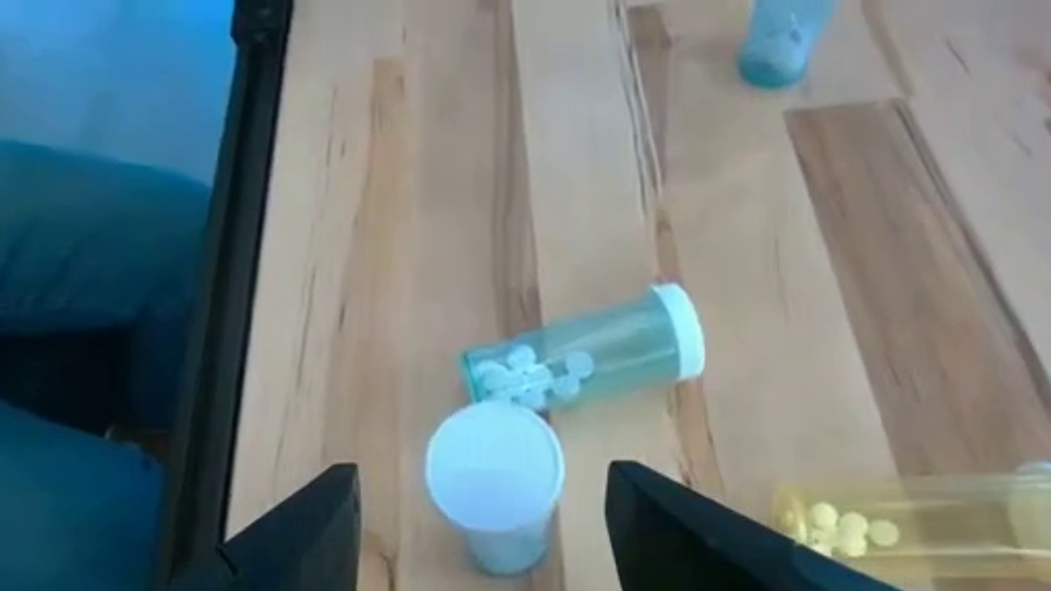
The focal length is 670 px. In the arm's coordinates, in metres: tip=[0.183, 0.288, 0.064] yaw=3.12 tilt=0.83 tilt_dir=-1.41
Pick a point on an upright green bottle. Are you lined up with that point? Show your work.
Upright green bottle: at (494, 484)
Spot straight below the gripper: (504, 514)
Gap right in the picture ≈ -0.001 m
Gap up in the picture ≈ 0.005 m
Picture right, in the arm's axes = (cos(yaw), sin(yaw)) = (cos(3.12), sin(3.12)) = (-1.000, 0.022)
Picture up, in the arm's axes = (-sin(yaw), cos(yaw)) = (-0.022, -1.000)
Move = gap right · picture right + gap up · picture up = -0.001 · (-1.000, 0.022) + 0.005 · (-0.022, -1.000) = (0.001, -0.005) m
New position = tip + move = (0.183, 0.288) + (0.001, -0.005) = (0.184, 0.283) m
Length of the move = √(0.001² + (-0.005)²) = 0.005 m
Lined up (within 0.02 m)? 0.005 < 0.02, so yes
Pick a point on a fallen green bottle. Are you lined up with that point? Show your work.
Fallen green bottle: at (587, 347)
Spot straight below the gripper: (504, 514)
Gap right in the picture ≈ 0.021 m
Gap up in the picture ≈ 0.056 m
Picture right, in the arm's axes = (cos(yaw), sin(yaw)) = (cos(3.12), sin(3.12)) = (-1.000, 0.022)
Picture up, in the arm's axes = (-sin(yaw), cos(yaw)) = (-0.022, -1.000)
Move = gap right · picture right + gap up · picture up = 0.021 · (-1.000, 0.022) + 0.056 · (-0.022, -1.000) = (-0.022, -0.056) m
New position = tip + move = (0.183, 0.288) + (-0.022, -0.056) = (0.161, 0.232) m
Length of the move = √((-0.022)² + (-0.056)²) = 0.060 m
Lined up (within 0.02 m)? 0.060 ≥ 0.02, so no
